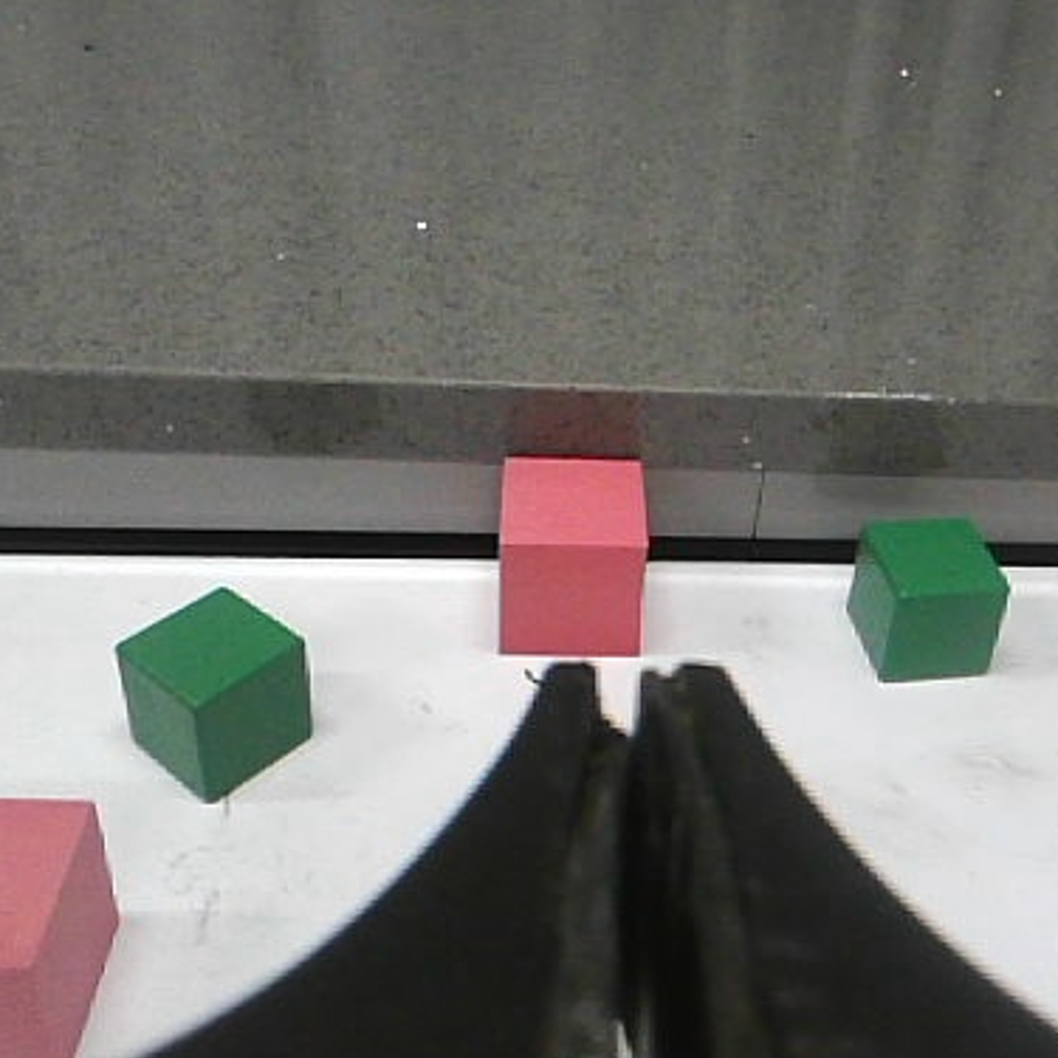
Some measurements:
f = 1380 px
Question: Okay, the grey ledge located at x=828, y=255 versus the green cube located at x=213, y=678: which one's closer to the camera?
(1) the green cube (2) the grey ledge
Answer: (1)

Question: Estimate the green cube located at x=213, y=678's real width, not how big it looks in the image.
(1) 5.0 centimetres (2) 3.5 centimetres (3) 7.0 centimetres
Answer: (3)

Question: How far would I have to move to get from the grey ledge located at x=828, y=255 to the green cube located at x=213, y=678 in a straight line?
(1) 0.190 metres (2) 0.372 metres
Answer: (2)

